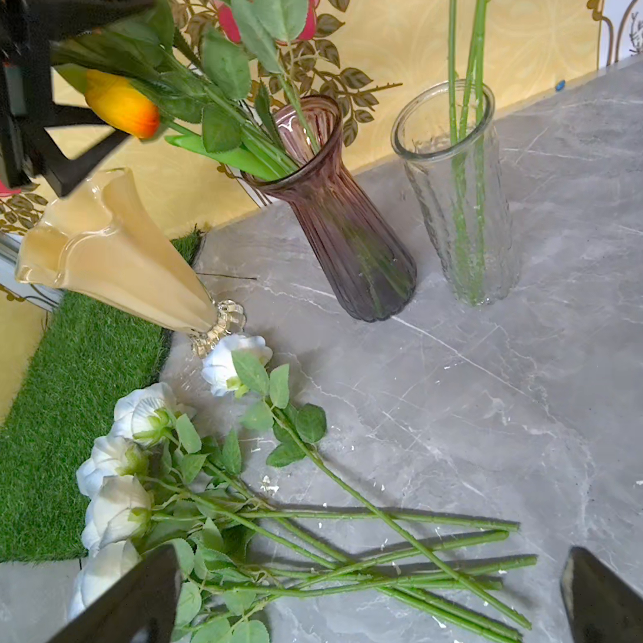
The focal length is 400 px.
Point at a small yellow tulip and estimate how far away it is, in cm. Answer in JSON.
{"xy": [122, 109], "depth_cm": 24.9}
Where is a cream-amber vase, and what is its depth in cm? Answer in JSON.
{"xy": [110, 255], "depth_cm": 38.9}
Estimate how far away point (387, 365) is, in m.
0.45
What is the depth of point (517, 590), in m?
0.31
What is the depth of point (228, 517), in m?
0.42
